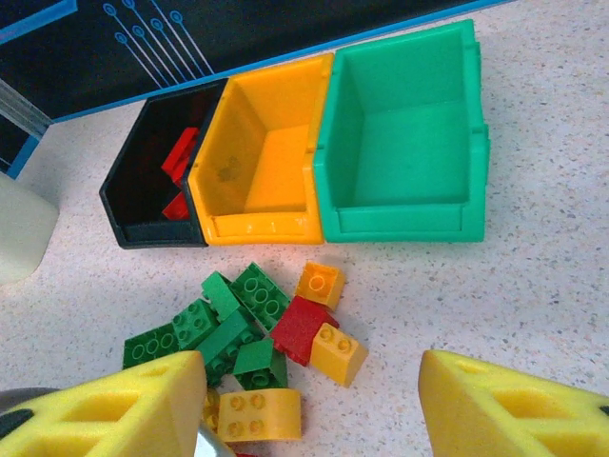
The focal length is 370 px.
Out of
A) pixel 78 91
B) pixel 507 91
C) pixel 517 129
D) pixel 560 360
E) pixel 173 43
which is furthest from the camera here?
pixel 78 91

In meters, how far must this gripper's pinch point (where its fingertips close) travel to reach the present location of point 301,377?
0.214

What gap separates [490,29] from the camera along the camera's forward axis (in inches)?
15.74

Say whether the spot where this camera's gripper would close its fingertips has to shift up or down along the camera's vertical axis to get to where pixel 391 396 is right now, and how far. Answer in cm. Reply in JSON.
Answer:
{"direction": "down", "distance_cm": 8.1}

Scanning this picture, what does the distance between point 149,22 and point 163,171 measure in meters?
0.253

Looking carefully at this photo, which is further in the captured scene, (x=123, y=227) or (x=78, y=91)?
(x=78, y=91)

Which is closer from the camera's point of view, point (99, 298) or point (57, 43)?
point (99, 298)

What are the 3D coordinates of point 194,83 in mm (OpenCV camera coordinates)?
(-186, -249, 619)

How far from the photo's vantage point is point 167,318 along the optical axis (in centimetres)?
37.1

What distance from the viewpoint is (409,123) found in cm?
37.2

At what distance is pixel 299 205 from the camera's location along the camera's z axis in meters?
0.374

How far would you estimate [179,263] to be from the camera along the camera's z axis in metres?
0.403

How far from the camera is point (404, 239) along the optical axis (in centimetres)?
28.4

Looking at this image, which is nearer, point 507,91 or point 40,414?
point 40,414

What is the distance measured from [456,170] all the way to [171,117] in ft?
1.104

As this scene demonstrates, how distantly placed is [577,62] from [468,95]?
16.2 centimetres

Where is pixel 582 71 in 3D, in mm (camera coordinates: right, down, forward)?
(248, -144, 331)

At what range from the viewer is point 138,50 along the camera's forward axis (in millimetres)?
587

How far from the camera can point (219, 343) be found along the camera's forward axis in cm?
29.8

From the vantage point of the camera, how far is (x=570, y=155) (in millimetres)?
297

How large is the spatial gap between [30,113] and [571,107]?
2.941ft

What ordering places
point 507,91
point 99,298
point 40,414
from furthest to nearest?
1. point 99,298
2. point 507,91
3. point 40,414

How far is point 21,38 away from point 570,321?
2.694 ft

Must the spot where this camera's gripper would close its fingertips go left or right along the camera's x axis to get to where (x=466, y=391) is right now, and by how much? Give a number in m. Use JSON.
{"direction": "right", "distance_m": 0.028}

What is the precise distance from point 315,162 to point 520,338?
0.189m

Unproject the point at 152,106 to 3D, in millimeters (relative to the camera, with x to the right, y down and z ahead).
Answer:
(-183, -151, 442)

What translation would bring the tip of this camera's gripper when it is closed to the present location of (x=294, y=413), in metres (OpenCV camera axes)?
(-0.009, 0.090, 0.162)
